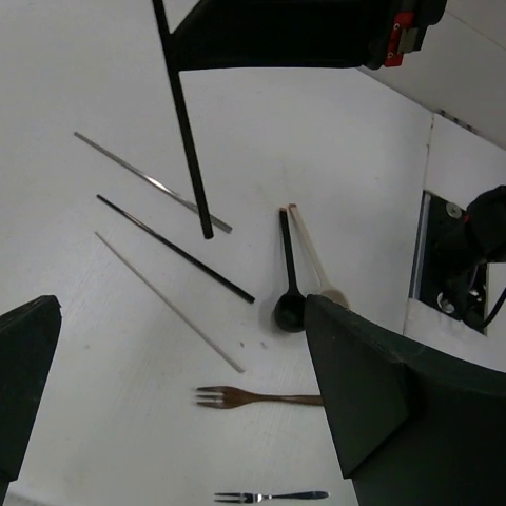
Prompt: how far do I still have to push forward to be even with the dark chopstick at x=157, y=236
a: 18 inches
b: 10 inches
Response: b

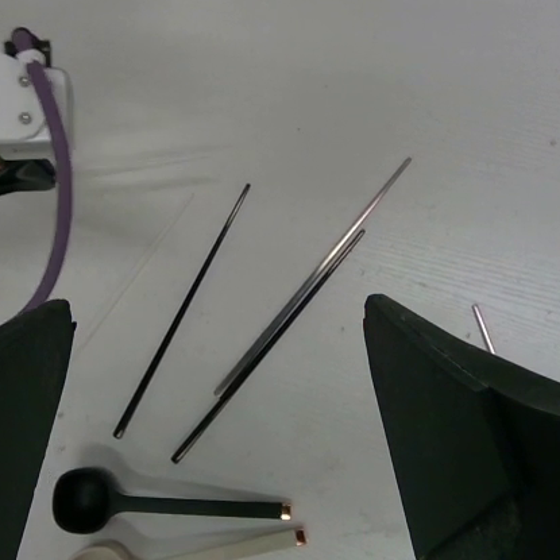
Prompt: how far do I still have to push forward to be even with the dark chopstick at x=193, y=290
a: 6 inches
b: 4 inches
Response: a

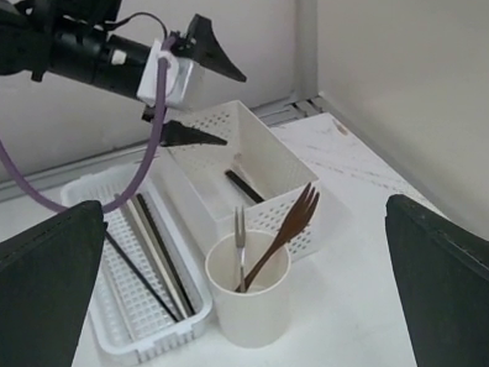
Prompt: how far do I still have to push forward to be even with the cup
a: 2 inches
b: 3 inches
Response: b

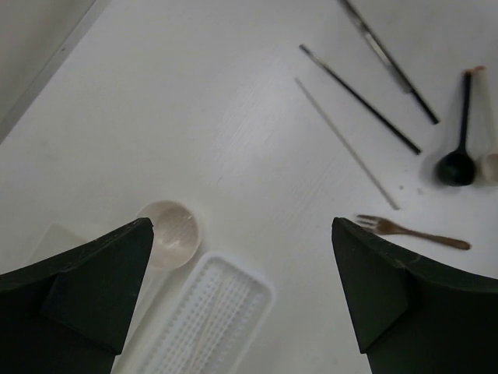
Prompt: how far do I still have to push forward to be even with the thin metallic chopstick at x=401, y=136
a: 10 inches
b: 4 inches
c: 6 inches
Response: a

